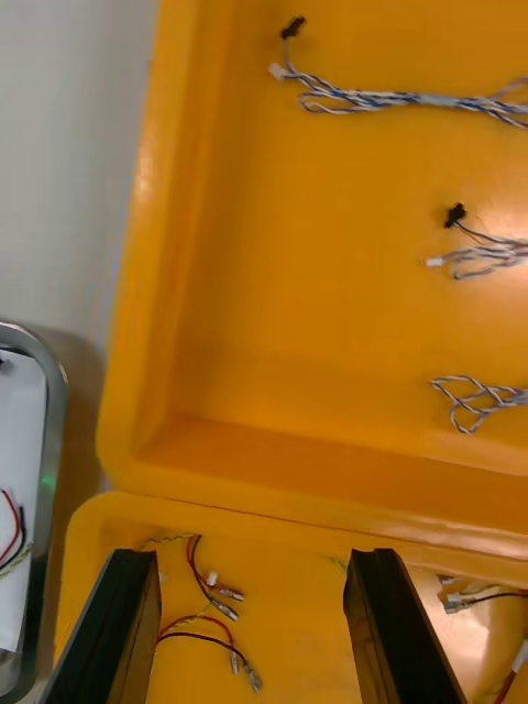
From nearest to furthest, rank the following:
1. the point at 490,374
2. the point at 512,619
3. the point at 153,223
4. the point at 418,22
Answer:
1. the point at 153,223
2. the point at 418,22
3. the point at 490,374
4. the point at 512,619

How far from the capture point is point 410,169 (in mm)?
241

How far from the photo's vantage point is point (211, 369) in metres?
0.27

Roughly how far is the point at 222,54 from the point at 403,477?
0.831 ft

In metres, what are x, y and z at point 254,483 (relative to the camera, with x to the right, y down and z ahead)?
(0.000, 0.064, 0.212)

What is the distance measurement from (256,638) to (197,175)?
0.30 meters

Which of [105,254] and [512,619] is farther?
[512,619]

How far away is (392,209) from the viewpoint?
0.803 ft

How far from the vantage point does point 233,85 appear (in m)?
0.23

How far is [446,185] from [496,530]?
185 millimetres

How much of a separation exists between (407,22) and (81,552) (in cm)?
32.2

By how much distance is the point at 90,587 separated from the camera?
0.719 ft

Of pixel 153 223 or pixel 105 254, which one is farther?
pixel 105 254

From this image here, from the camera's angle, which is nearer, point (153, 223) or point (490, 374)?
point (153, 223)

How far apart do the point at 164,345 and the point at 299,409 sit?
0.299 feet

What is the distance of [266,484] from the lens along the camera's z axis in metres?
0.21

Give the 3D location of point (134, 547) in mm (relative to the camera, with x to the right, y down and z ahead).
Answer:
(-80, 130, 286)

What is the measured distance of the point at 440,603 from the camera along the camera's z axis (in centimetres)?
29.3

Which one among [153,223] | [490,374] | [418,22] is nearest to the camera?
[153,223]

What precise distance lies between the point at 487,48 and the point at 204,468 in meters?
0.27

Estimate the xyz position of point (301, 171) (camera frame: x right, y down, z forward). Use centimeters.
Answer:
(2.6, -10.1, 24.2)

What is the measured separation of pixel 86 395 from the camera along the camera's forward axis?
10.67 inches

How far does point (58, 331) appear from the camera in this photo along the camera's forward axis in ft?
0.86
